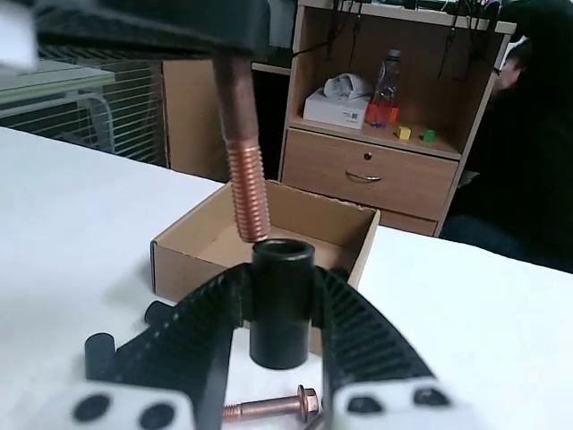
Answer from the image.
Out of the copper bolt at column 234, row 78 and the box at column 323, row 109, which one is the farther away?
box
